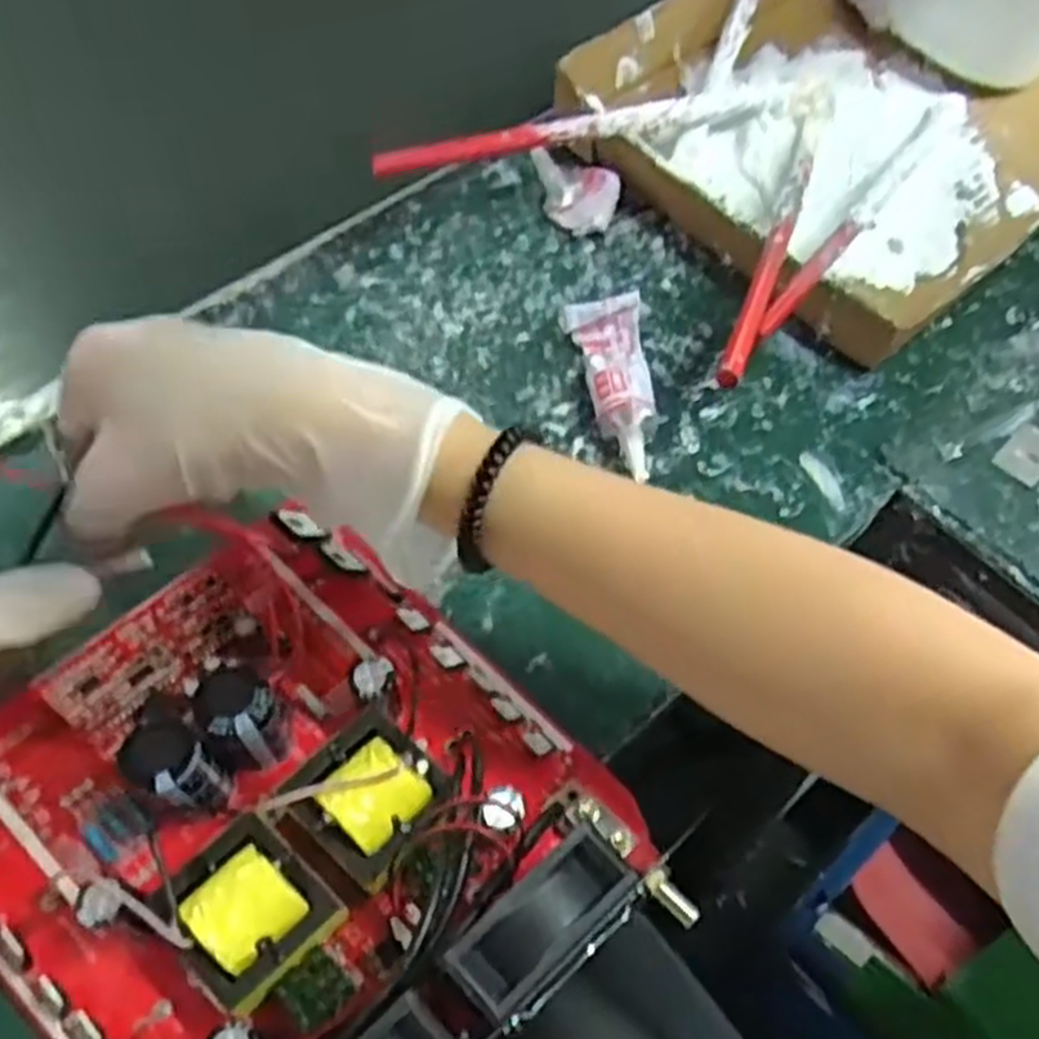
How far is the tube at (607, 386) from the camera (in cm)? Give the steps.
Endpoints: (601, 299), (641, 483)
True size ≈ 8.4 cm
Size in pixels = √((641 − 601)² + (483 − 299)²) = 188 px
Focal length ≈ 950 px
Depth = focal length × true size / size in pixels = 950 × 8.4 / 188 = 42.4 cm
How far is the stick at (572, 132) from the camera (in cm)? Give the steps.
Endpoints: (371, 167), (783, 91)
True size ≈ 19.7 cm
Size in pixels = √((783 − 371)² + (167 − 91)²) = 419 px
Depth = focal length × true size / size in pixels = 950 × 19.7 / 419 = 44.7 cm
